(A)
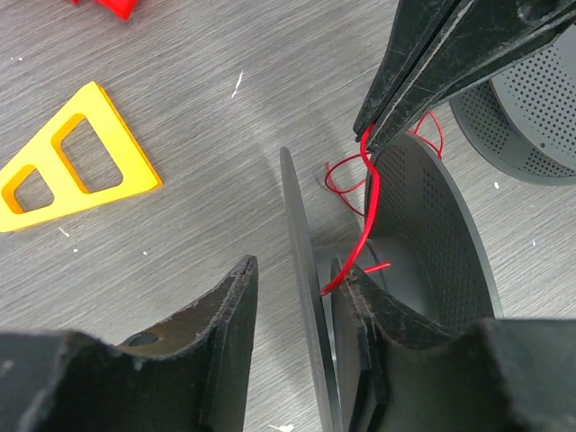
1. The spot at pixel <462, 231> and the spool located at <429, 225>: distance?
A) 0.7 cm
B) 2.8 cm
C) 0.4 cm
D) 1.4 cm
B
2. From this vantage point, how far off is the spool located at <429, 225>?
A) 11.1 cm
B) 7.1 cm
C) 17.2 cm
C
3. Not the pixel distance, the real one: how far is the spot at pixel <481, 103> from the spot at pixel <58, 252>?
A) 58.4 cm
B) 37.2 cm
B
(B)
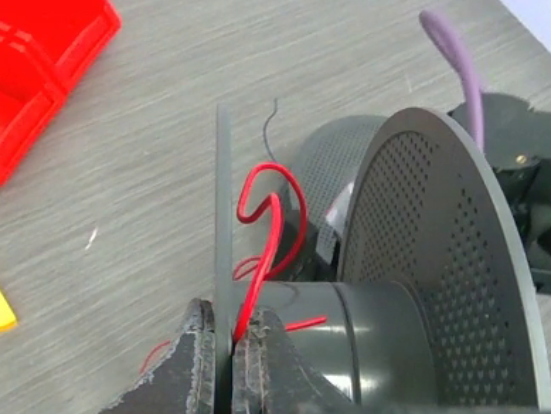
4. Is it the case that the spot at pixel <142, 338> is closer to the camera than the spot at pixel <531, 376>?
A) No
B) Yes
A
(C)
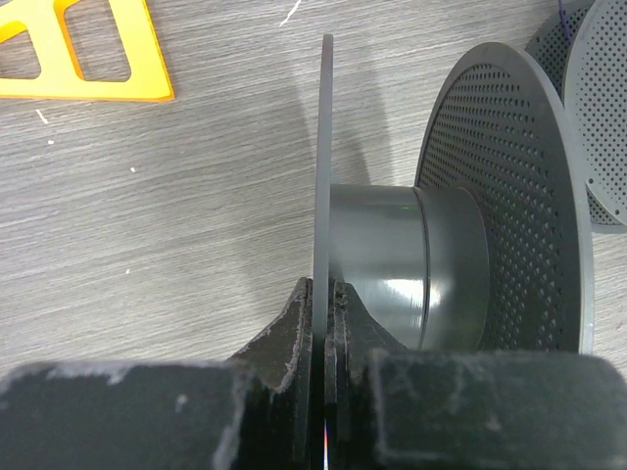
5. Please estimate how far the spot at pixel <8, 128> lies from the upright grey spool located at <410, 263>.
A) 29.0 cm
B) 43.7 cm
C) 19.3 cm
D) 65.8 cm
A
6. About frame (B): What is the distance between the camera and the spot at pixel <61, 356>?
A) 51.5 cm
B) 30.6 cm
A
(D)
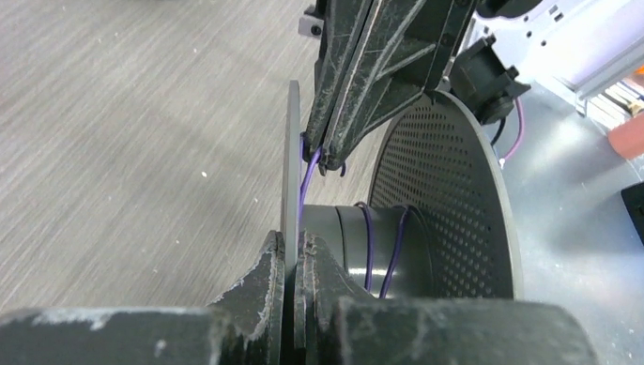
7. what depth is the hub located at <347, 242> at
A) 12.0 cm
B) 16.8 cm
B
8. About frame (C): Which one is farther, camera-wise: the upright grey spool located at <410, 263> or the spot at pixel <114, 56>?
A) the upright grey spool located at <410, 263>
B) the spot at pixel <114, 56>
B
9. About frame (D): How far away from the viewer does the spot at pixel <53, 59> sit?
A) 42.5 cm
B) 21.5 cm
A
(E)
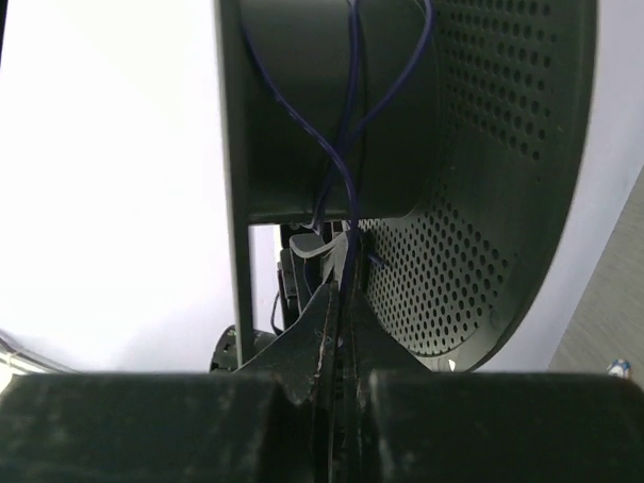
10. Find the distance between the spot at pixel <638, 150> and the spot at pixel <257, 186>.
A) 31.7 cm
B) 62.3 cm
B
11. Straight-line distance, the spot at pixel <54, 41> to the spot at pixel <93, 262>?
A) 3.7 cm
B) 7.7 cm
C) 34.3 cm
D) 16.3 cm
C
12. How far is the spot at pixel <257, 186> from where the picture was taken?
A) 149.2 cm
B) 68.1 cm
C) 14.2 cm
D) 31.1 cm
C
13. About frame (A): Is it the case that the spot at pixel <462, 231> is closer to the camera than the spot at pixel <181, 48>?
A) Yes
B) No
A
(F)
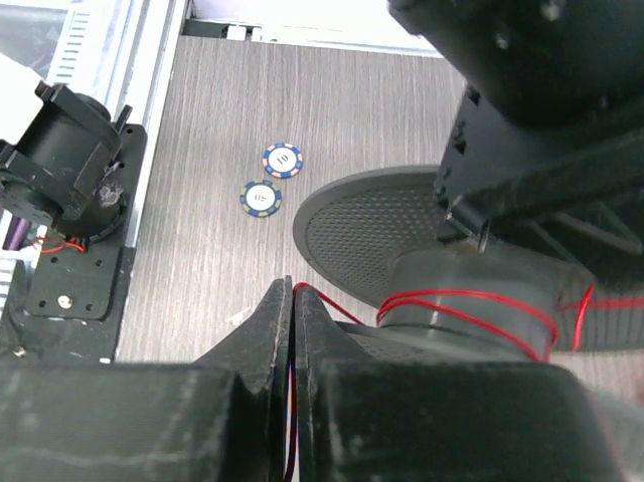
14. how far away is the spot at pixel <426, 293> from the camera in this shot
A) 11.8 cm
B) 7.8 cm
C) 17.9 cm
C
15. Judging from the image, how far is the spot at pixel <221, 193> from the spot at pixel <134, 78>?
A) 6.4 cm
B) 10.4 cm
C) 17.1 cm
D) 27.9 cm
C
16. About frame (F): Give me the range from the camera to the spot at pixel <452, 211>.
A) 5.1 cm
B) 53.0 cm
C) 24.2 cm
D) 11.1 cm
D
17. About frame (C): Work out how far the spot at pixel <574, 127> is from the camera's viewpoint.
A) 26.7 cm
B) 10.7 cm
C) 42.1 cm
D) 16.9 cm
A
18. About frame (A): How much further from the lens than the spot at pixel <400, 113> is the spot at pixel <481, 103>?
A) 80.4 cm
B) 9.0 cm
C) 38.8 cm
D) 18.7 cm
D
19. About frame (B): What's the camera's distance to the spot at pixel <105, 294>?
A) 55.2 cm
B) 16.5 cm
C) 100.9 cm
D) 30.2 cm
A
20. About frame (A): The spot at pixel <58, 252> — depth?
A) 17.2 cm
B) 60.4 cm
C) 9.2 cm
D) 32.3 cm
D
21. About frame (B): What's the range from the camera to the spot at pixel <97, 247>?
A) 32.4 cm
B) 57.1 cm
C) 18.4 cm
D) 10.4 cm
B
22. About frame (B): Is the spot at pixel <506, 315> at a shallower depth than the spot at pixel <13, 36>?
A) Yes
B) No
A
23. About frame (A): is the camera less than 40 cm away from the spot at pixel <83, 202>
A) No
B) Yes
B
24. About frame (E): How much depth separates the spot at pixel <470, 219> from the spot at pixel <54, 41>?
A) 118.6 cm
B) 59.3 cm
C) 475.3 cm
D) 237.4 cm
B
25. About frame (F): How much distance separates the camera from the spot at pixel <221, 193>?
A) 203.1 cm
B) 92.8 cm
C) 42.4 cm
C
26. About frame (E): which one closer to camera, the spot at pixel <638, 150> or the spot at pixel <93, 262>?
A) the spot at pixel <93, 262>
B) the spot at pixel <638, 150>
B
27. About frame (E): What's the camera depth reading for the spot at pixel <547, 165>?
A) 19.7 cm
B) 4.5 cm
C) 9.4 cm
C
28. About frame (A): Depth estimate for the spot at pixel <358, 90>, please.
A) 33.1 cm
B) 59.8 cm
A
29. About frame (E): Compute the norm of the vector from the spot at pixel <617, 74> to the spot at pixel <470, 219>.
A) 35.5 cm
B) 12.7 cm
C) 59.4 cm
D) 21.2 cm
C
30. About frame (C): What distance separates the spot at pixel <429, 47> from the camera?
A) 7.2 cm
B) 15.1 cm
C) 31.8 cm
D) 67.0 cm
C
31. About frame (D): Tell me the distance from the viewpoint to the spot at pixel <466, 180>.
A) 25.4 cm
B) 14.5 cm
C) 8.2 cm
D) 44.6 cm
B
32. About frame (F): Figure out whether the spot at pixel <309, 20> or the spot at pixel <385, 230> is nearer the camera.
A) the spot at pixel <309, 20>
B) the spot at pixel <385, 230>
B
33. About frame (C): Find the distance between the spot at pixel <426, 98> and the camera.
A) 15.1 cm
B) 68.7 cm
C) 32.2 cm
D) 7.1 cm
C
